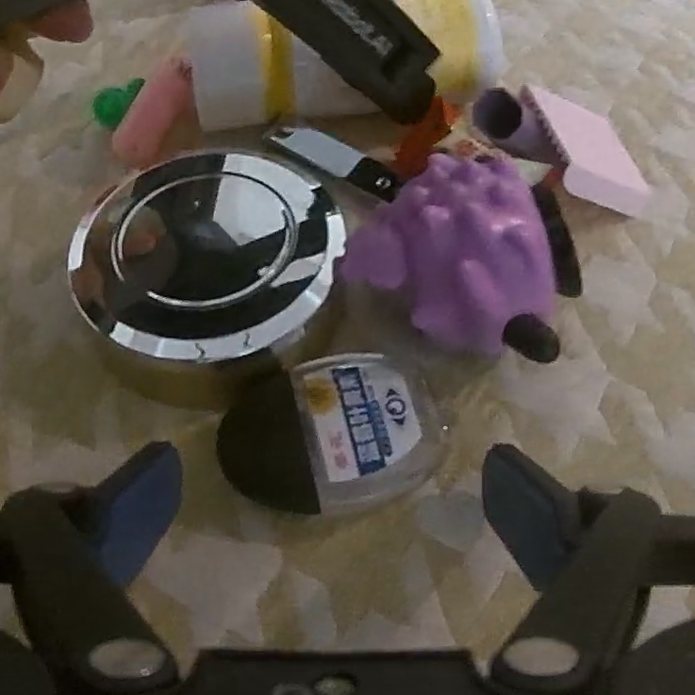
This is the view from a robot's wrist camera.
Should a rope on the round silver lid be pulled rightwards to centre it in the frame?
yes
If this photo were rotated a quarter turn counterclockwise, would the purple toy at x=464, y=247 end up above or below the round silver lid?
above
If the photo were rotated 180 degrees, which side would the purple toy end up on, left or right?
left
